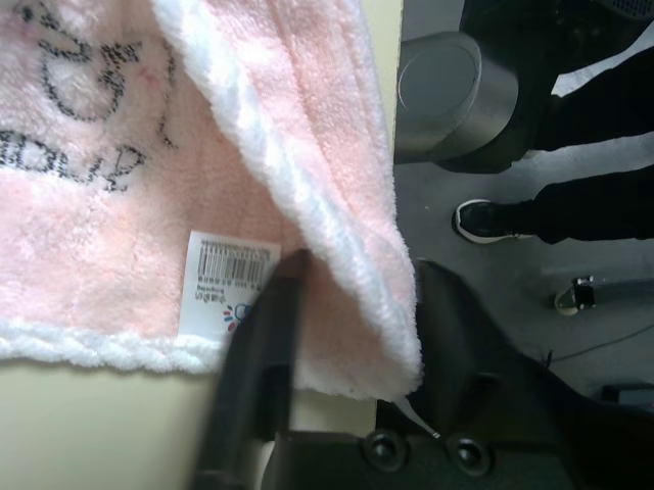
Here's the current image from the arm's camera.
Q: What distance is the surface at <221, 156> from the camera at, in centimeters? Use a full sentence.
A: Measured from the camera, the surface at <221, 156> is 13.7 cm away.
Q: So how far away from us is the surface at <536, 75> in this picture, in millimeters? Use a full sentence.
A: The estimated depth of the surface at <536, 75> from the camera is 292 mm.
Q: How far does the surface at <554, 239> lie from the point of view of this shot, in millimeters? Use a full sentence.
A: Relative to the camera, the surface at <554, 239> sits at a depth of 897 mm.
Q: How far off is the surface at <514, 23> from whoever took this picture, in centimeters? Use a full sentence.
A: Measured from the camera, the surface at <514, 23> is 28.8 cm away.
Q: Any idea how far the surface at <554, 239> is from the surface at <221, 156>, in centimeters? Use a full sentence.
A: The direct distance between the surface at <554, 239> and the surface at <221, 156> works out to 93.5 cm.
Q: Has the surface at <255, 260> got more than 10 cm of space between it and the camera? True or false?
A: true
